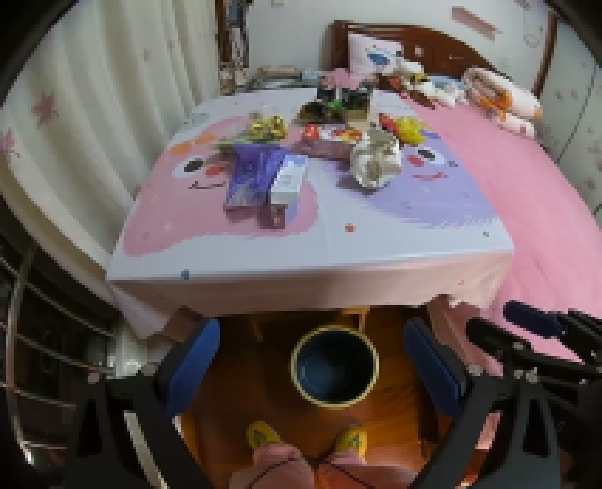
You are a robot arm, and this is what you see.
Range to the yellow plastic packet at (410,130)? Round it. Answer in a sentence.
I'd say 0.39 m.
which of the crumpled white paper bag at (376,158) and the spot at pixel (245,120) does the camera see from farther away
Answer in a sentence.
I'd go with the spot at pixel (245,120).
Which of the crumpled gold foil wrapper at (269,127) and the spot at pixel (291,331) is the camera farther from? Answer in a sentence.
The spot at pixel (291,331) is the farther one.
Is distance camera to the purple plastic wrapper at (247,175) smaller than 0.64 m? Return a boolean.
true
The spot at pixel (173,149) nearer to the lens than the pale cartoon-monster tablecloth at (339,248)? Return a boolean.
false
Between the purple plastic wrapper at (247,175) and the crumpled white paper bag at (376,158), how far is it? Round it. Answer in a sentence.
I'd say 0.18 m.
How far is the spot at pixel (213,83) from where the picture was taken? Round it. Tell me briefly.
About 0.83 m.
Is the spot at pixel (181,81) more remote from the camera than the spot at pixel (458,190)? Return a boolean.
true
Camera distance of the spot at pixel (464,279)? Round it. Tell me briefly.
Depth: 0.29 m.
